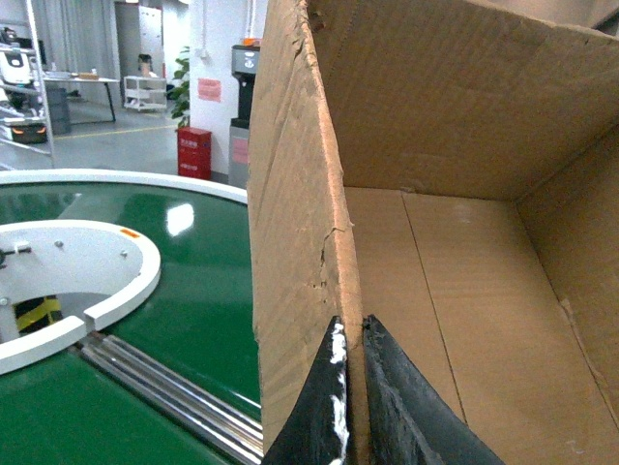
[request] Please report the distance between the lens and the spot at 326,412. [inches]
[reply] 2.6 in
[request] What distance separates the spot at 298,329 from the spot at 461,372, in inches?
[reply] 8.7 in
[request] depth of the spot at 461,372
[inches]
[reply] 12.1 in
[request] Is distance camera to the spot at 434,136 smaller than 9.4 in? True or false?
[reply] False
